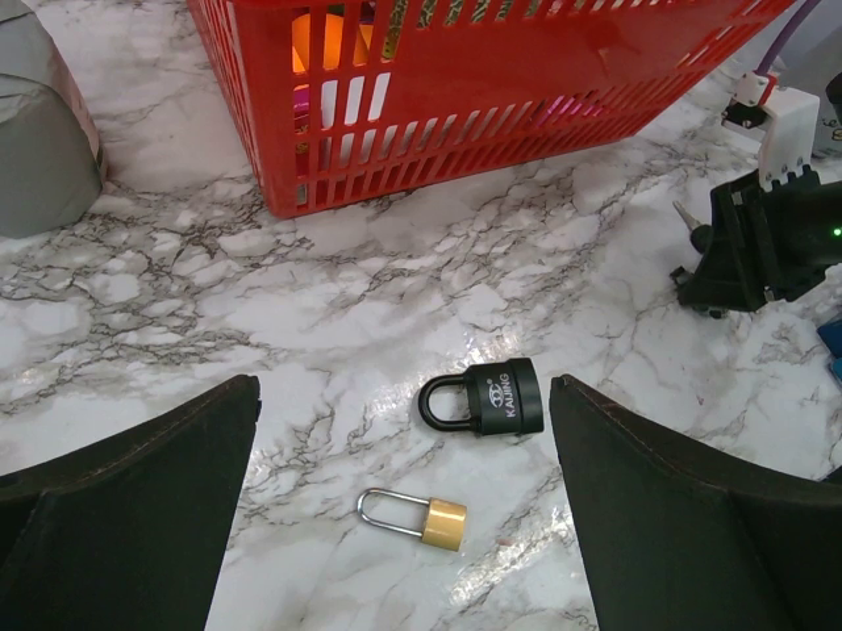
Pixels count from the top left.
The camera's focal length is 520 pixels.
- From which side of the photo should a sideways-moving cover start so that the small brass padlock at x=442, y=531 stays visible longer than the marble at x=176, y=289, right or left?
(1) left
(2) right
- 1
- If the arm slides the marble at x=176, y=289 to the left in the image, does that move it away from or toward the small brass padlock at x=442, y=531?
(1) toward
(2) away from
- 2
